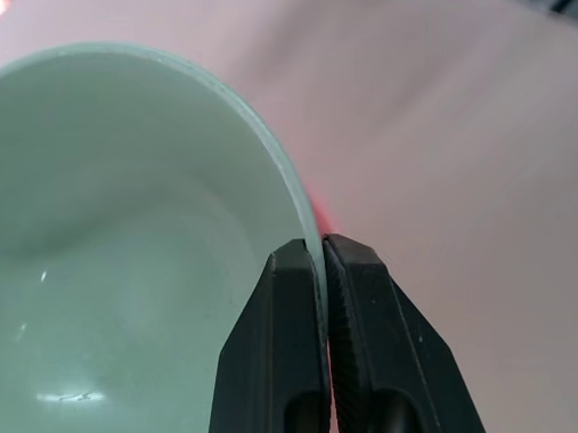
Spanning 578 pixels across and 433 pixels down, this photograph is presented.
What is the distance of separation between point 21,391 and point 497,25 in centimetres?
22.6

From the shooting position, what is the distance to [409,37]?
211 millimetres

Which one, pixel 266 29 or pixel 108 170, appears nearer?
pixel 108 170

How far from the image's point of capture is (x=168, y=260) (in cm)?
13.4

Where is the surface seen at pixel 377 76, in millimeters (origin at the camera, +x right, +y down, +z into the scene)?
(42, -66, 213)

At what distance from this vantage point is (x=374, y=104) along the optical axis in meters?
0.210

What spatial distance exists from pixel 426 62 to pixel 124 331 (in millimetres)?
168

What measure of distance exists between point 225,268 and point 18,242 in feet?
0.218

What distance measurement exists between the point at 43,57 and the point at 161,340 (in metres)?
0.082

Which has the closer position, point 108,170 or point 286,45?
point 108,170

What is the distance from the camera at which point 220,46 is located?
0.269m

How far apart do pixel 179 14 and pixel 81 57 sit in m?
0.223

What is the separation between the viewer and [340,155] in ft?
0.686

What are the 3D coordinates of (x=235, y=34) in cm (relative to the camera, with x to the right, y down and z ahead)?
(-3.2, -10.9, 26.6)

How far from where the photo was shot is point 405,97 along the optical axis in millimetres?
204

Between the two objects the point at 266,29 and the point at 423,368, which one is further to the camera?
the point at 266,29

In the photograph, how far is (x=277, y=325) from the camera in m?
0.066

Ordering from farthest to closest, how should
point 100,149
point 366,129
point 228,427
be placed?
point 366,129, point 100,149, point 228,427

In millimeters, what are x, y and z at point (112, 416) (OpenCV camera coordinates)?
(-53, 60, 133)

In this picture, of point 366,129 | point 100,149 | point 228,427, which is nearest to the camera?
point 228,427

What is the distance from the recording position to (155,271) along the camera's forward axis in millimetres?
134

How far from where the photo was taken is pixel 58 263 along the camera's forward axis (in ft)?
0.456
